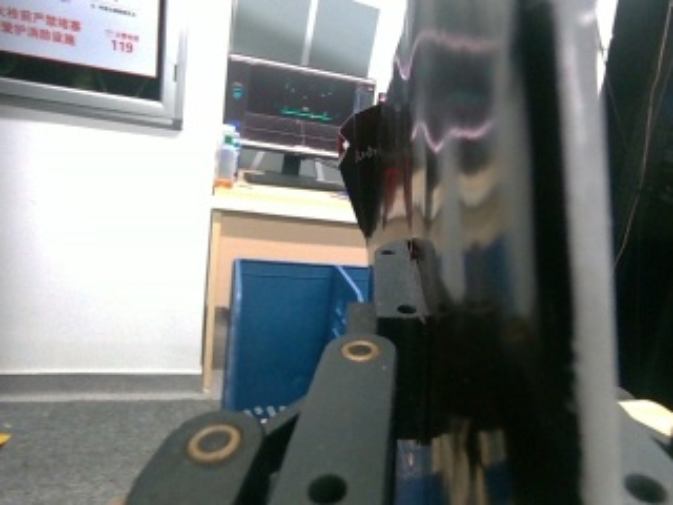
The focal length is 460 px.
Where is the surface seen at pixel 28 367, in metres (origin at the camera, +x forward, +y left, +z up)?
(1.556, 0.990, -0.371)

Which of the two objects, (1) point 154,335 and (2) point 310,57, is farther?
(2) point 310,57

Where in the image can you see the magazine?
[484, 261]

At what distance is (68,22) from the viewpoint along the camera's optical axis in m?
1.293

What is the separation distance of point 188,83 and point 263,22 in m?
0.877

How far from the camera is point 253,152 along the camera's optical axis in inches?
80.45

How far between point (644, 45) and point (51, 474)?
2164mm

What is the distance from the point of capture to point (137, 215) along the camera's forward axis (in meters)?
1.486

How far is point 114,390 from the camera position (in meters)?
1.627

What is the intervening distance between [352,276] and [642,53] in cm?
155.7

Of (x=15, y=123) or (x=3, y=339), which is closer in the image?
(x=15, y=123)

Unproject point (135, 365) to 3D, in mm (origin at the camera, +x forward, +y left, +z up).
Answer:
(1630, 686, -388)

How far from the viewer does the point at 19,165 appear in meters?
1.380

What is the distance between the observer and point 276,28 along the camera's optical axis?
211.2 cm

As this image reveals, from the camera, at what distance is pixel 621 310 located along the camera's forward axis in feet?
5.260

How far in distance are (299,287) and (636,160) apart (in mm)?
1544

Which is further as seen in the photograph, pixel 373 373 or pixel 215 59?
pixel 215 59

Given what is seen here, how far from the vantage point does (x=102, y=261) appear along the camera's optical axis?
4.938 ft
